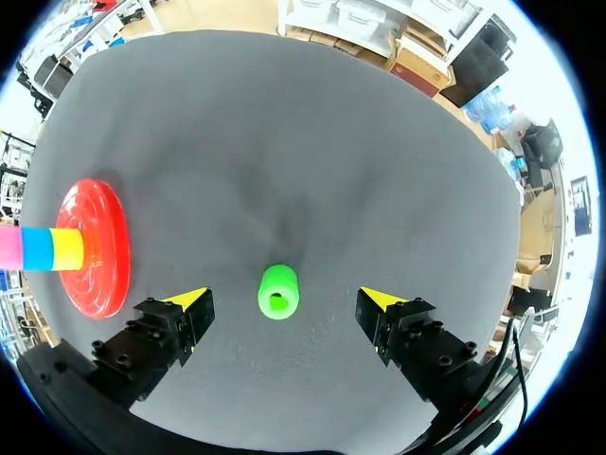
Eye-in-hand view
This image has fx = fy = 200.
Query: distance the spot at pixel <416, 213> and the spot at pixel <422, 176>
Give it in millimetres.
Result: approx. 42 mm
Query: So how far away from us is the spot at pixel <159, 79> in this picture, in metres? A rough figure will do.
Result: approx. 0.17 m
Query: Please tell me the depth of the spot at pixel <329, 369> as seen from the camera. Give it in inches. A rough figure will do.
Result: approx. 6 in
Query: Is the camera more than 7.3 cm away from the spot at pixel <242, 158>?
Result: yes
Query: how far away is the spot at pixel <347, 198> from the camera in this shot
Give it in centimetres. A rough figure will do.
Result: approx. 17 cm
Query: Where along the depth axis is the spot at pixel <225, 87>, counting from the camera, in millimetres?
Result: approx. 172 mm
